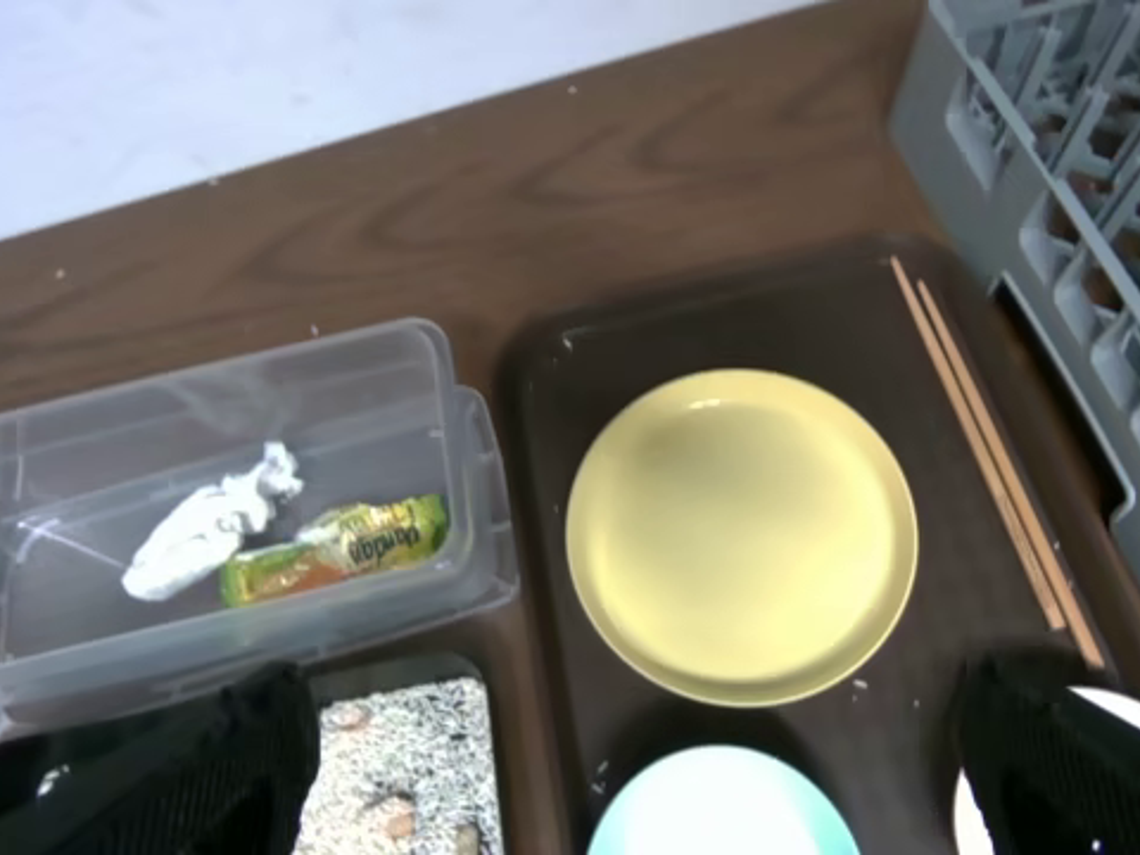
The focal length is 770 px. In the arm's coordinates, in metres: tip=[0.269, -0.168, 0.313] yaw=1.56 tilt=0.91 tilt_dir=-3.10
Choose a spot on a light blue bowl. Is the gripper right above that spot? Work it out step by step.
Light blue bowl: pixel (716, 799)
Spot straight below the gripper: (667, 775)
Error right in the picture ≈ 0.021 m
Error up in the picture ≈ -0.010 m
Picture right, in the arm's axes = (cos(yaw), sin(yaw)) = (cos(1.56), sin(1.56)) = (0.011, 1.000)
Picture up, in the arm's axes = (-sin(yaw), cos(yaw)) = (-1.000, 0.011)
Move = error right * picture right + error up * picture up = 0.021 * (0.011, 1.000) + (-0.010) * (-1.000, 0.011) = (0.010, 0.021) m
Goal = tip + move = (0.269, -0.168) + (0.010, 0.021) = (0.279, -0.147) m
Length of the move = sqrt(0.010^2 + 0.021^2) = 0.023 m
Lined up (within 0.02 m)? 0.023 >= 0.02, so no
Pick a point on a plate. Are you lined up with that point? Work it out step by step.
Plate: pixel (744, 542)
Spot straight below the gripper: (667, 775)
Error right in the picture ≈ 0.042 m
Error up in the picture ≈ 0.117 m
Picture right, in the arm's axes = (cos(yaw), sin(yaw)) = (cos(1.56), sin(1.56)) = (0.011, 1.000)
Picture up, in the arm's axes = (-sin(yaw), cos(yaw)) = (-1.000, 0.011)
Move = error right * picture right + error up * picture up = 0.042 * (0.011, 1.000) + 0.117 * (-1.000, 0.011) = (-0.117, 0.043) m
Goal = tip + move = (0.269, -0.168) + (-0.117, 0.043) = (0.152, -0.125) m
Length of the move = sqrt((-0.117)^2 + 0.043^2) = 0.125 m
Lined up (within 0.02 m)? 0.125 >= 0.02, so no
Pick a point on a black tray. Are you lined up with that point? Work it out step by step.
Black tray: pixel (806, 317)
Spot straight below the gripper: (667, 775)
Error right in the picture ≈ 0.087 m
Error up in the picture ≈ 0.261 m
Picture right, in the arm's axes = (cos(yaw), sin(yaw)) = (cos(1.56), sin(1.56)) = (0.011, 1.000)
Picture up, in the arm's axes = (-sin(yaw), cos(yaw)) = (-1.000, 0.011)
Move = error right * picture right + error up * picture up = 0.087 * (0.011, 1.000) + 0.261 * (-1.000, 0.011) = (-0.260, 0.090) m
Goal = tip + move = (0.269, -0.168) + (-0.260, 0.090) = (0.009, -0.078) m
Length of the move = sqrt((-0.260)^2 + 0.090^2) = 0.275 m
Lined up (within 0.02 m)? 0.275 >= 0.02, so no
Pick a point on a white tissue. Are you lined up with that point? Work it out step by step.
White tissue: pixel (226, 511)
Spot straight below the gripper: (667, 775)
Error right in the picture ≈ -0.241 m
Error up in the picture ≈ 0.130 m
Picture right, in the arm's axes = (cos(yaw), sin(yaw)) = (cos(1.56), sin(1.56)) = (0.011, 1.000)
Picture up, in the arm's axes = (-sin(yaw), cos(yaw)) = (-1.000, 0.011)
Move = error right * picture right + error up * picture up = -0.241 * (0.011, 1.000) + 0.130 * (-1.000, 0.011) = (-0.133, -0.240) m
Goal = tip + move = (0.269, -0.168) + (-0.133, -0.240) = (0.136, -0.408) m
Length of the move = sqrt((-0.133)^2 + (-0.240)^2) = 0.274 m
Lined up (within 0.02 m)? 0.274 >= 0.02, so no
